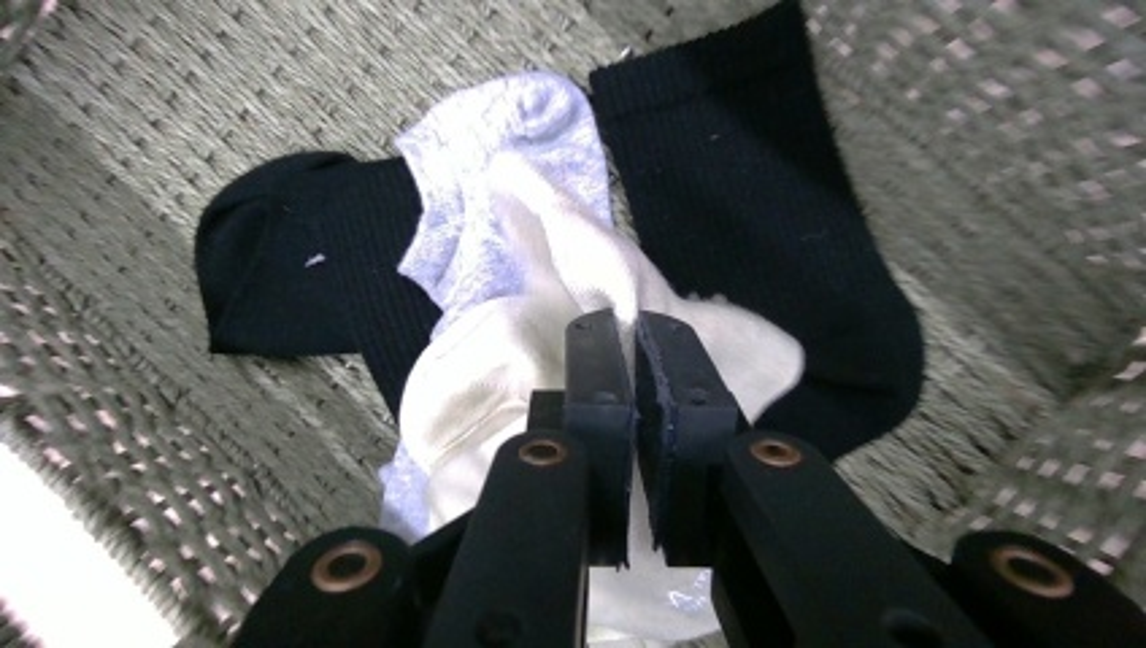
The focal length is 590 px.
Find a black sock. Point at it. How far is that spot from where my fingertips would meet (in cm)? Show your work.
Where the fingertips would meet: pixel (618, 357), depth ~ 11.2 cm
Black sock: pixel (709, 109), depth ~ 19.9 cm
Forward = object depth - fingertip depth = 19.9 - 11.2 = 8.7 cm
Right of the fingertips ~ 3.8 cm
Down from the fingertips ~ -7.9 cm
Straight-line distance = sqrt(forward**2 + right**2 + down**2) = sqrt(8.7**2 + 3.8**2 + (-7.9)**2) = 12.4 cm
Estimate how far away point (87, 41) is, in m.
0.234
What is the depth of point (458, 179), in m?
0.190
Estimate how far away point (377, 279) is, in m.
0.204
